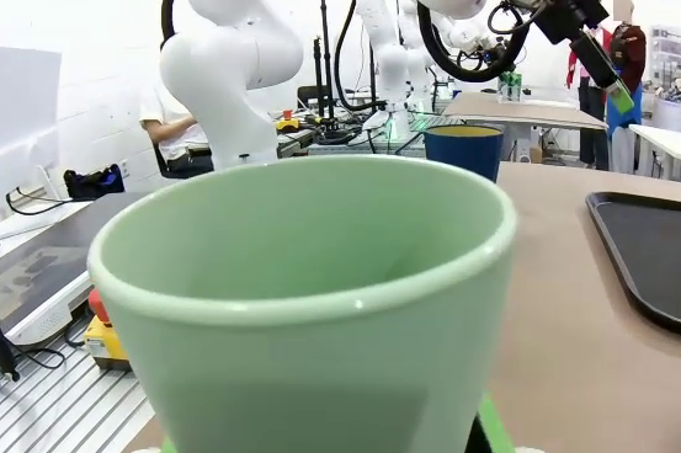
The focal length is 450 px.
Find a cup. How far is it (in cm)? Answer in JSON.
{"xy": [471, 148], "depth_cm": 38.5}
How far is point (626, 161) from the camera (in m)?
3.07
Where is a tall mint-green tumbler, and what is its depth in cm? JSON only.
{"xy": [306, 305], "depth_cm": 5.7}
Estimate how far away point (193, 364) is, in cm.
6.4
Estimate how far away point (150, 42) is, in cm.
298.4
